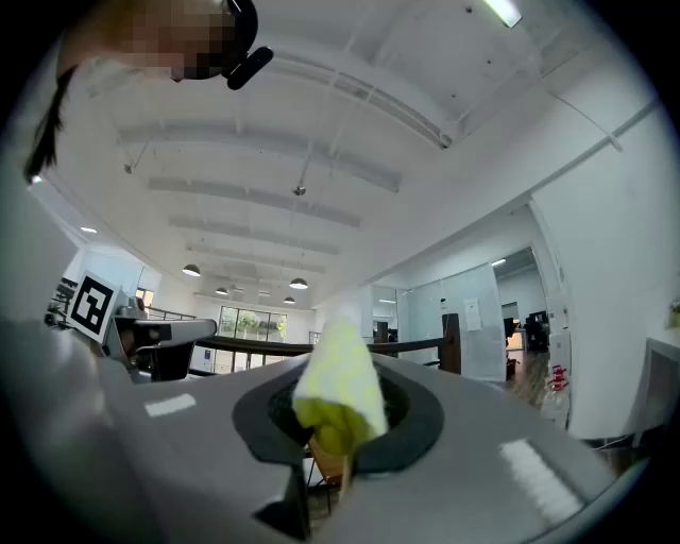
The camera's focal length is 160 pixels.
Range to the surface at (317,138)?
2.13 m
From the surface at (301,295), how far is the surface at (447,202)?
6.72 m
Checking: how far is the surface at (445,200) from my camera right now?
1.84 m
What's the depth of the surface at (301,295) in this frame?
7.34 m
